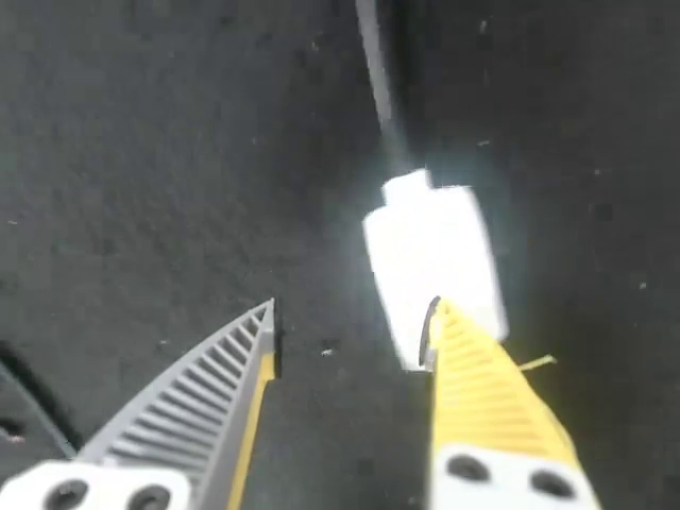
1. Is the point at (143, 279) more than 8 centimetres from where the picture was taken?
yes
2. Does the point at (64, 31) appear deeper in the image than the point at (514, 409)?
yes
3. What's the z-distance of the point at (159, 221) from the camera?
17.1 centimetres
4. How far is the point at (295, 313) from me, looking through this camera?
17.4 centimetres
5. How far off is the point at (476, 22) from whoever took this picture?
15.9 centimetres
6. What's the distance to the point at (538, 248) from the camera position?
16.8 centimetres
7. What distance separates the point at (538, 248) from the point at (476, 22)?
7.8 centimetres
